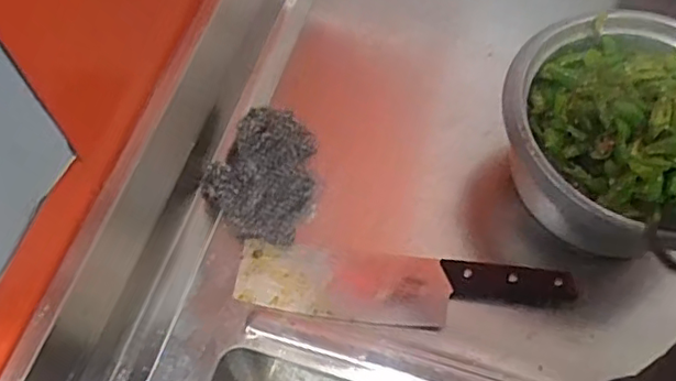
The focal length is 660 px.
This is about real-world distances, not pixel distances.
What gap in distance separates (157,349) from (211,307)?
59mm

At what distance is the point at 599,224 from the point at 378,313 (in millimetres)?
207

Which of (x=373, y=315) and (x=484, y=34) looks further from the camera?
(x=484, y=34)

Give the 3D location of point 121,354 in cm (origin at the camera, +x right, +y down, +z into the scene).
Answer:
(-19.0, 14.3, 58.1)

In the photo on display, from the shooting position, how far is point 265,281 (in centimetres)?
62.2

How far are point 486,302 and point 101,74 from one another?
1.01 metres

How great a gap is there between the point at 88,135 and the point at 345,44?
2.071ft

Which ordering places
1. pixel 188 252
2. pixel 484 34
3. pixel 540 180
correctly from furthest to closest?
pixel 484 34, pixel 188 252, pixel 540 180

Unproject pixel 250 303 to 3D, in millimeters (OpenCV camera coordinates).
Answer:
(-81, 104, 612)

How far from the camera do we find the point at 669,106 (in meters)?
0.57

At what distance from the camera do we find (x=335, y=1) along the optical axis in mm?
1024

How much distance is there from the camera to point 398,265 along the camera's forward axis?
620mm

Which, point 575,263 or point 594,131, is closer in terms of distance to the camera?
point 594,131

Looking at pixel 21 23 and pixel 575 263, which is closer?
pixel 575 263

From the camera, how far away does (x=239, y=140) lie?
64.6cm

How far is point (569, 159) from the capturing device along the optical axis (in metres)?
0.57

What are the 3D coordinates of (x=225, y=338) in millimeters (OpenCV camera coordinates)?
(-101, 133, 597)

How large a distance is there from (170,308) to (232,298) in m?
0.06

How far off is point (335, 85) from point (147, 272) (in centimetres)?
63.1

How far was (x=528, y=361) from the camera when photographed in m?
0.58

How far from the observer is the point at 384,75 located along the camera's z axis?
112.8cm

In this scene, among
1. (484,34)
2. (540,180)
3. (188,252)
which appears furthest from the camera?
(484,34)

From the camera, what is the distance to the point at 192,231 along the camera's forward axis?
2.089ft
